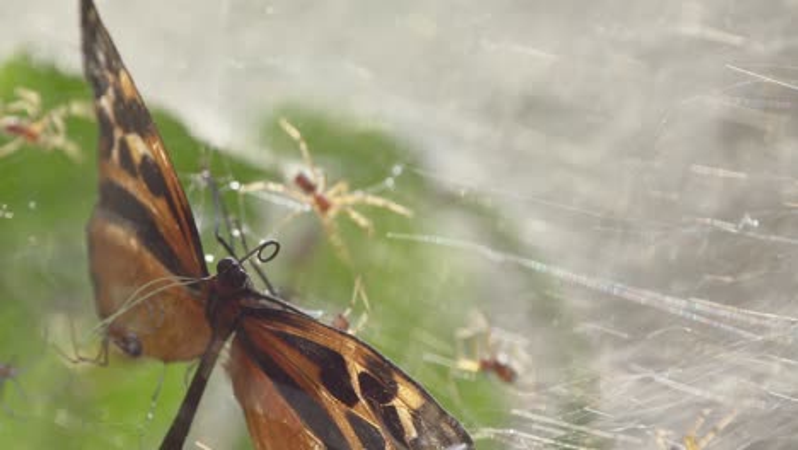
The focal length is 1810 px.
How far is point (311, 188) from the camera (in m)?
0.179
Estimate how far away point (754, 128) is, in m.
0.166
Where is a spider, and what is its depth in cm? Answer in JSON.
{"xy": [323, 195], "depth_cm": 18.0}
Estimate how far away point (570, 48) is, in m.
0.191
